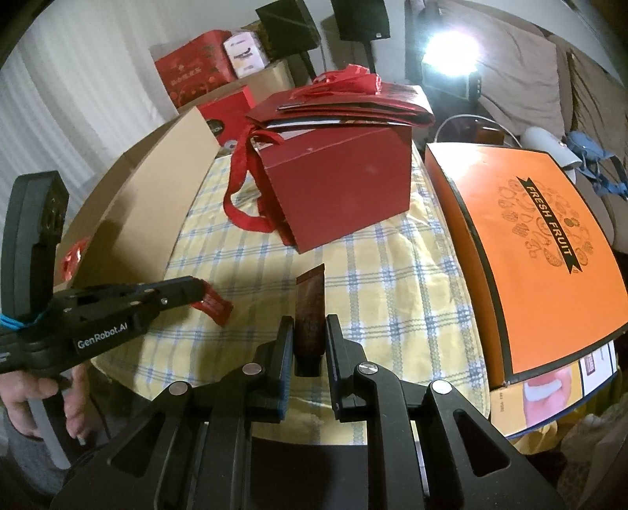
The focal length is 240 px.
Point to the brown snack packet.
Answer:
(311, 304)

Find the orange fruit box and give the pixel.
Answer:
[530,243]

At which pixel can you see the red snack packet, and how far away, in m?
(214, 308), 0.194 m

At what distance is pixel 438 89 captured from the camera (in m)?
0.424

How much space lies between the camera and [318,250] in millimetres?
230

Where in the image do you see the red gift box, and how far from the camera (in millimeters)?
(338, 194), 187 millimeters

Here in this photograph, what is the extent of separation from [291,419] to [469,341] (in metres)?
0.142

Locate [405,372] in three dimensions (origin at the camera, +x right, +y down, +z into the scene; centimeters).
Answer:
(6.8, 7.9, 14.6)

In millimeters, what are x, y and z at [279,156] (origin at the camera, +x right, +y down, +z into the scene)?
(-20, -73, 158)

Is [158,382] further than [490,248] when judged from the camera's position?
Yes

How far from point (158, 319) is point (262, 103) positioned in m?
0.276

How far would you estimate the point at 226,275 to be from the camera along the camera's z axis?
243mm

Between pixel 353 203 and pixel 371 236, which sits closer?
pixel 353 203

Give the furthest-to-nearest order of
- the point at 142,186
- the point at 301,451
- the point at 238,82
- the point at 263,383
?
the point at 238,82
the point at 142,186
the point at 301,451
the point at 263,383

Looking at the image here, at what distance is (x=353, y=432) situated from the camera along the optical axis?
131 millimetres

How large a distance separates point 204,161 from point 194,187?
0.066 metres

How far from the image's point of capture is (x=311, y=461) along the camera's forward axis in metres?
0.126

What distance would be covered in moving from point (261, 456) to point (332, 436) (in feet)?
0.190

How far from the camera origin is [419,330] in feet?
0.528

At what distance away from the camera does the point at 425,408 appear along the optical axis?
62mm

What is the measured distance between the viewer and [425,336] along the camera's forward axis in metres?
0.157
